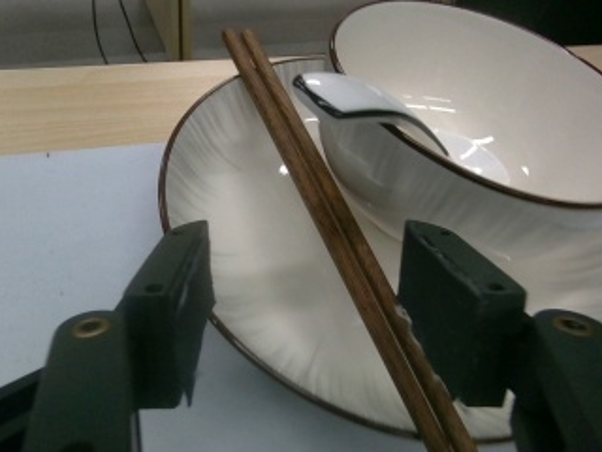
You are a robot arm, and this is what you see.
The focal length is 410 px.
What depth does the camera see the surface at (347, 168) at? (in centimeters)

The z-distance from the camera to the surface at (347, 168) is 13.9 centimeters.

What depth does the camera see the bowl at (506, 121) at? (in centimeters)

The z-distance from the camera to the bowl at (506, 121) is 18.1 centimeters.

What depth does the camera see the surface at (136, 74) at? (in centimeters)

The z-distance from the camera to the surface at (136, 74) is 25.7 centimeters.

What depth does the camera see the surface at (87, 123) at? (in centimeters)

The z-distance from the camera to the surface at (87, 123) is 22.4 centimeters.

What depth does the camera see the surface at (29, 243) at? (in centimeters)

The z-distance from the camera to the surface at (29, 243) is 14.9 centimeters.

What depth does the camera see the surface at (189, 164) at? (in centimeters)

The z-distance from the camera to the surface at (189, 164) is 15.9 centimeters.

